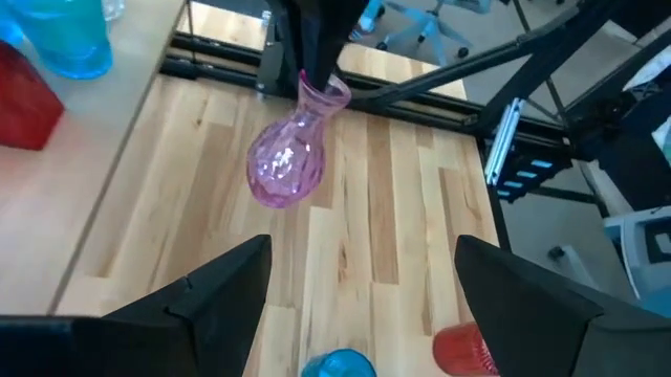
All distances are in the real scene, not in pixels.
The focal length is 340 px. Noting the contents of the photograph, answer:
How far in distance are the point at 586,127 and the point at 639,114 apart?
0.271 feet

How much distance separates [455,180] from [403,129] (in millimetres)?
131

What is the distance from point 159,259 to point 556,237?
75.10 inches

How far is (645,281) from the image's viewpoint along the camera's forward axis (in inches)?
40.32

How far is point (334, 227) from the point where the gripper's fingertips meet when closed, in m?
0.379

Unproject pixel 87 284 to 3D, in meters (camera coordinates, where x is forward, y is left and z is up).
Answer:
(0.371, 0.276, -0.102)

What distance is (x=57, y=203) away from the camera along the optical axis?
0.266 metres

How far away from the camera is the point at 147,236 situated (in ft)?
1.353

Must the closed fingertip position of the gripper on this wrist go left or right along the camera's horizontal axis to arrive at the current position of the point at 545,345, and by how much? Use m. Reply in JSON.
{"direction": "right", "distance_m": 0.032}

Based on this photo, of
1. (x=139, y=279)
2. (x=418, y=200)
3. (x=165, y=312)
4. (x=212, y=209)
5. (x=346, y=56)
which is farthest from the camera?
(x=346, y=56)

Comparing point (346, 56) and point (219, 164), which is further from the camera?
point (346, 56)

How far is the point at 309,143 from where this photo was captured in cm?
23.9

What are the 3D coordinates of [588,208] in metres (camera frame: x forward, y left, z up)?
(1.929, -1.440, -0.100)

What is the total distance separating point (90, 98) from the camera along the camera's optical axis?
0.317 metres

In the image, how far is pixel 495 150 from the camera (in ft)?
1.998

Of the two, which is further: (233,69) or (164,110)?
(233,69)

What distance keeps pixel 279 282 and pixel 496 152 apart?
0.442 m

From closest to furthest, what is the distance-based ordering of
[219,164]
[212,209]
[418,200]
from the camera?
[212,209]
[219,164]
[418,200]

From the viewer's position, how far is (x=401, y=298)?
463 mm

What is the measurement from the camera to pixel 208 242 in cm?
42.9

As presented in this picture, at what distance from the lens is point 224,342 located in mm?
72

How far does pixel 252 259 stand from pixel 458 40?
2702 mm

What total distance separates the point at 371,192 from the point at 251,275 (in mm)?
455

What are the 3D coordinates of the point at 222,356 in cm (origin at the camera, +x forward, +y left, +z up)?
(7.1, 2.4, -3.5)

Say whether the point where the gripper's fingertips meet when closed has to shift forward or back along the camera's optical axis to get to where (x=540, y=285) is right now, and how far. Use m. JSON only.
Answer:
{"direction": "back", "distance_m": 0.038}

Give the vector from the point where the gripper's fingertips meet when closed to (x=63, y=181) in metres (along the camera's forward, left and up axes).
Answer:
(0.166, 0.235, 0.027)

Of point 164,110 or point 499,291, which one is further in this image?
point 164,110
